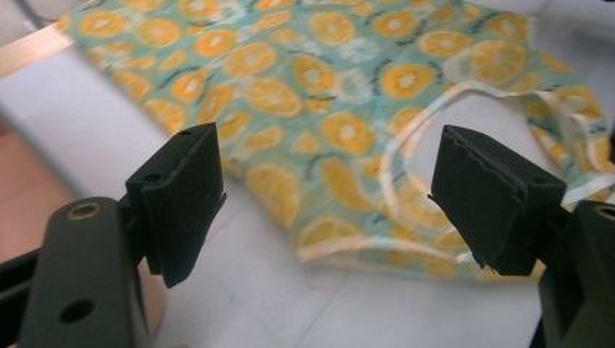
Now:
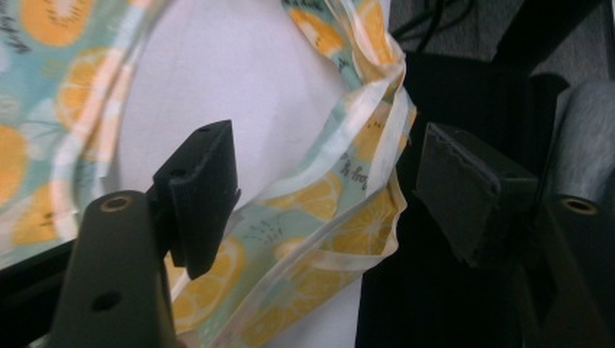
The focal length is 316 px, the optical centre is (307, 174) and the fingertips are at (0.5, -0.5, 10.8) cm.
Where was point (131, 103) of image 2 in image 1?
[426, 137]
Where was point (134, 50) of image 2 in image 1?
[435, 113]
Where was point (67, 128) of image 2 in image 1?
[392, 136]
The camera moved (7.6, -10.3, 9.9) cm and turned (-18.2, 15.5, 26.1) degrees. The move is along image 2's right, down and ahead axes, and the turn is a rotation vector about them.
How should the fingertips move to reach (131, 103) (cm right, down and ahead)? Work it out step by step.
Match in image 1: (426, 137)
Lens distortion: small
Without the rotation = (426, 137) rotated by (18.2, -15.5, -26.1) degrees = (292, 2)
Parallax in x = 292 − 131 = 161 px
Pixels from centre = 292 − 307 = -15 px
Depth = (focal length × move right − pixels from centre × move ahead) ÷ parallax = (316 × 7.6 − (-15) × 9.9) ÷ 161 = (2401.6 − (-148.5)) ÷ 161 = 2550.1 ÷ 161 = 15.8 cm
Right of the camera = (x − centre x) × depth ÷ focal length = (131 − 307) × 15.8 ÷ 316 = -8.8 cm
Down from the camera = (y − centre y) × depth ÷ focal length = (103 − 174) × 15.8 ÷ 316 = -3.5 cm
From the fingertips = (right, down, depth) − fingertips = (-8.8, -3.5, 15.8) − (0.5, -0.5, 10.8) = (-9.3, -3.0, 5.0) cm
If I closed now, would that point be between the fingertips? no
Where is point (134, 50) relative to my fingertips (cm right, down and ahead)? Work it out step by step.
Match in image 1: (435, 113)
Lens distortion: small
Without the rotation = (435, 113) rotated by (18.2, -15.5, -26.1) degrees = (290, -29)
Parallax in x = 290 − 134 = 156 px
Pixels from centre = 290 − 307 = -17 px
Depth = (focal length × move right − pixels from centre × move ahead) ÷ parallax = (316 × 7.6 − (-17) × 9.9) ÷ 156 = (2401.6 − (-168.3)) ÷ 156 = 2569.9 ÷ 156 = 16.5 cm
Right of the camera ≈ -9.2 cm
Down from the camera ≈ -6.6 cm
From the fingertips = (right, down, depth) − fingertips = (-9.2, -6.6, 16.5) − (0.5, -0.5, 10.8) = (-9.7, -6.1, 5.7) cm
If I closed now, would that point be between the fingertips? no
